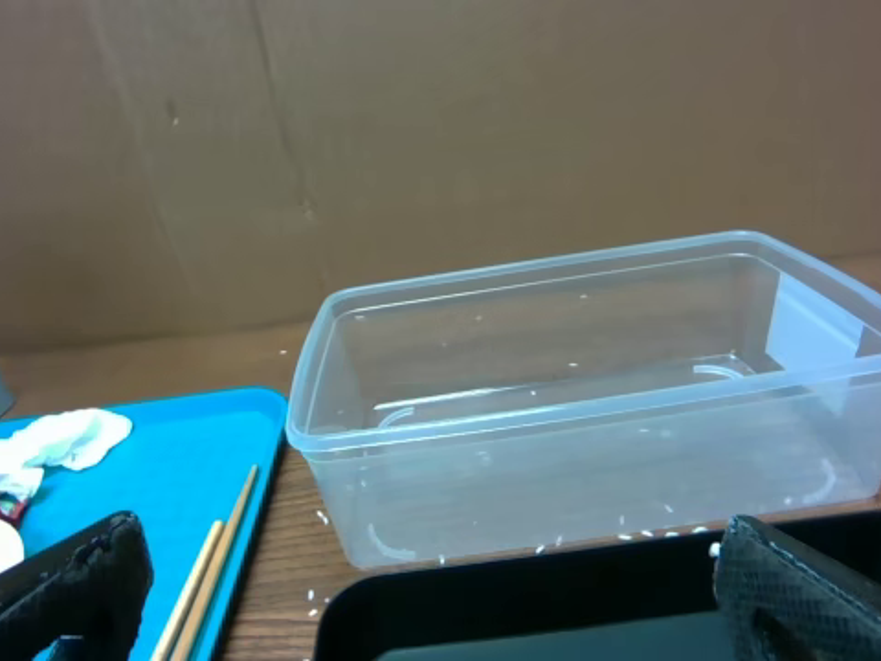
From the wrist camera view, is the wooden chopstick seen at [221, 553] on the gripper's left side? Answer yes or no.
Yes.
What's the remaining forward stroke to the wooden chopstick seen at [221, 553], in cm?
Something like 18.6 cm.
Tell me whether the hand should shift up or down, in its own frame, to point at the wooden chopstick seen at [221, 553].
Go down.
